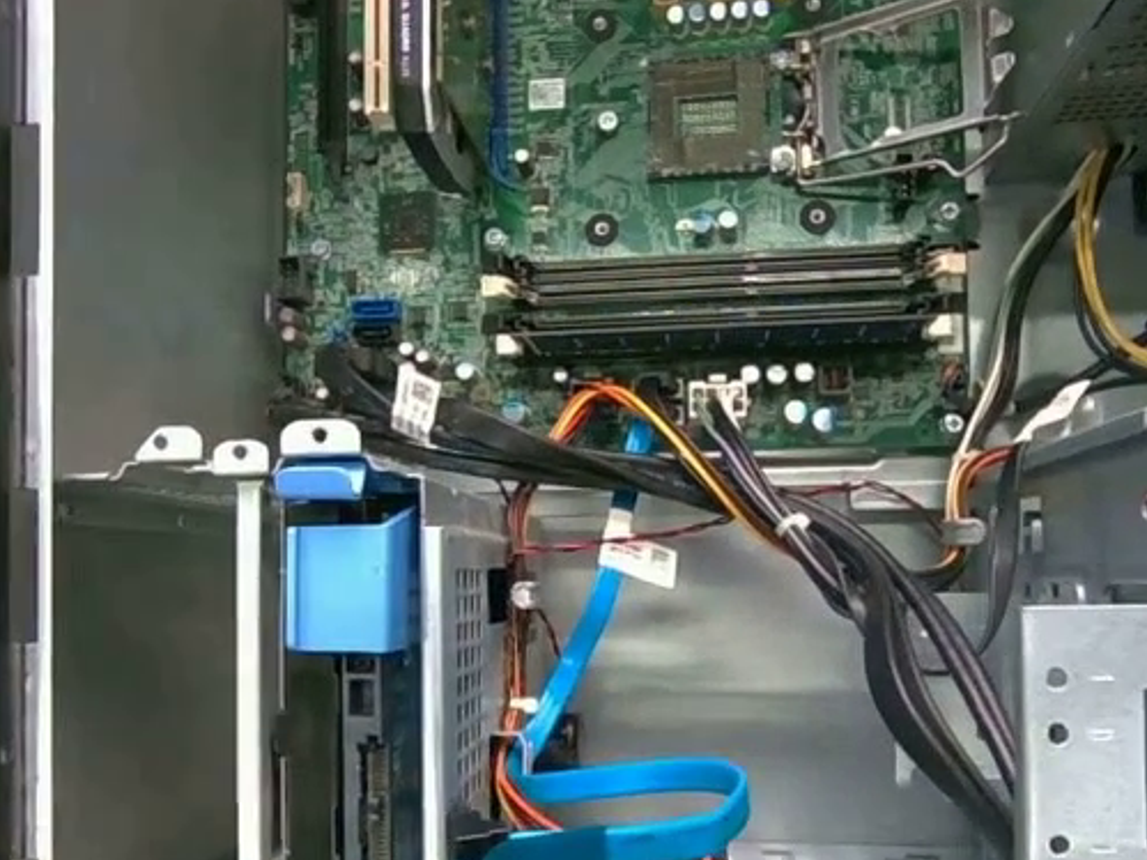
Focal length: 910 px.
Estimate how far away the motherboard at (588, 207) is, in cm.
32.5
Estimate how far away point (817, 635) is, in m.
0.331
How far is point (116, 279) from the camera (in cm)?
23.9
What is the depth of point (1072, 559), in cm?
22.6
